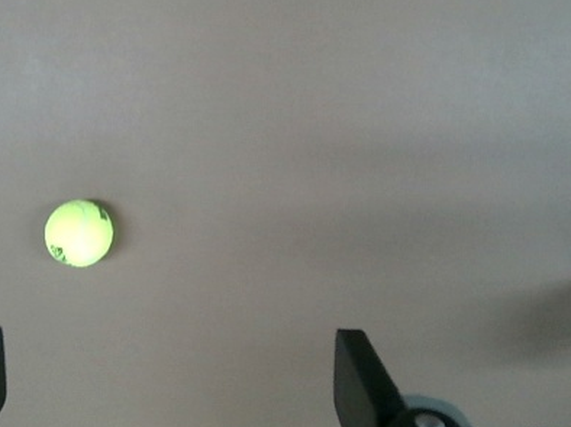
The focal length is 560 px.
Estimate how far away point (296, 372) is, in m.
0.622
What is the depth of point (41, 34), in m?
0.601
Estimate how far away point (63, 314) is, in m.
0.620
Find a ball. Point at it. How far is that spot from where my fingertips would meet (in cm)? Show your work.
Where the fingertips would meet: at (169, 361), depth: about 16.4 cm
Ball: at (78, 226), depth: about 57.2 cm
Ahead = object depth - fingertip depth = 57.2 - 16.4 = 40.8 cm
Right of the fingertips: about -11.7 cm
Down from the fingertips: about 1.6 cm
Straight-line distance = sqrt(ahead^2 + right^2 + down^2) = sqrt(40.8^2 + (-11.7)^2 + 1.6^2) = 42.5 cm
